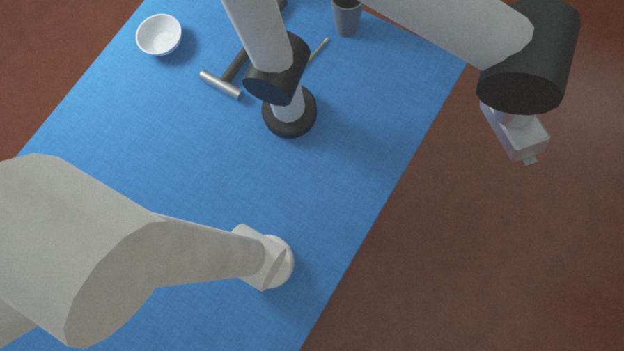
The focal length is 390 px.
Is the distance from the camera to the spot at (146, 33) greater than the distance to the spot at (396, 6)? -> Yes
How far would I have to move to get from the bowl at (159, 35) to the spot at (396, 6) in a straight line? Give it in meters. Roughly is fine. Answer in a sentence. -> The real-world distance between the bowl at (159, 35) and the spot at (396, 6) is approximately 0.75 m.
Of the two, the spot at (616, 299) and the bowl at (159, 35), which one is farther back? Answer in a sentence. -> For the spot at (616, 299) versus the bowl at (159, 35), the deeper object is the spot at (616, 299).
So how far away from us is the spot at (411, 308) in this picture? Give it in meters. Roughly is fine. Answer in a sentence. -> Looking through the camera, the spot at (411, 308) is about 1.34 m away.
